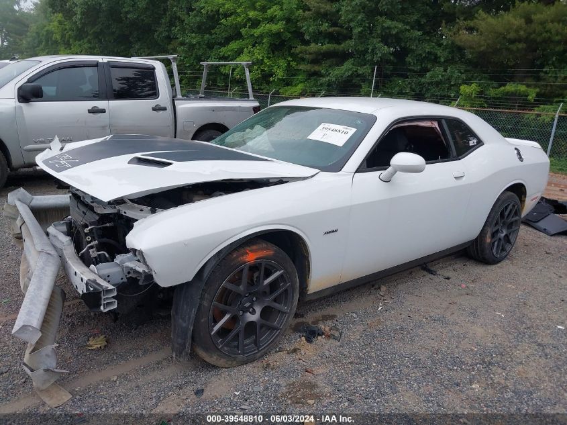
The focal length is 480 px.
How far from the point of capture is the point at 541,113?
37.6 feet

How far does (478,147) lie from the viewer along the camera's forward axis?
4.57m

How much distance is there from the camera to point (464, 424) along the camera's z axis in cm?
266

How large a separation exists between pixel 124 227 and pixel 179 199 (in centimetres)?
42

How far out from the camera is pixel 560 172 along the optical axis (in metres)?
11.2

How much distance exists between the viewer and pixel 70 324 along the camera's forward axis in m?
3.44

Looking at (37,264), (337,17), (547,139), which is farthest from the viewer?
(337,17)

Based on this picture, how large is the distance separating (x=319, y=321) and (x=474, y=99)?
40.0 ft

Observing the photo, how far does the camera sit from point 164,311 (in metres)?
3.15

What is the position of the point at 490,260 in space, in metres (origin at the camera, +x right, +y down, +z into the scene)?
(2.14, 0.50, 4.97)

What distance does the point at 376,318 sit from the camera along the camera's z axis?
3785 millimetres

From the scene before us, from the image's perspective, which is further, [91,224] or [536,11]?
[536,11]

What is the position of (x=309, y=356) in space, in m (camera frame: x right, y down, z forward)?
(0.18, 0.96, 3.21)

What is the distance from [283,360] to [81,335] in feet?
4.63

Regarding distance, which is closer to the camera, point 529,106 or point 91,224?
point 91,224

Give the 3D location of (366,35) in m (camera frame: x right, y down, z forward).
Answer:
(2.68, -5.75, 15.56)

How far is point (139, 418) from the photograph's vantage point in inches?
100

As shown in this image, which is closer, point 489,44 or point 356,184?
point 356,184

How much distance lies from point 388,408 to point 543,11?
13.0 metres

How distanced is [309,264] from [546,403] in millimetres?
1655

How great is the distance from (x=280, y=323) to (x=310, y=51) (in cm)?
1524

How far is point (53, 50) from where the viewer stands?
42.0 m

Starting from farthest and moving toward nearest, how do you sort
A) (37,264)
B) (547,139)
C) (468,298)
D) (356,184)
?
(547,139) > (468,298) > (356,184) > (37,264)
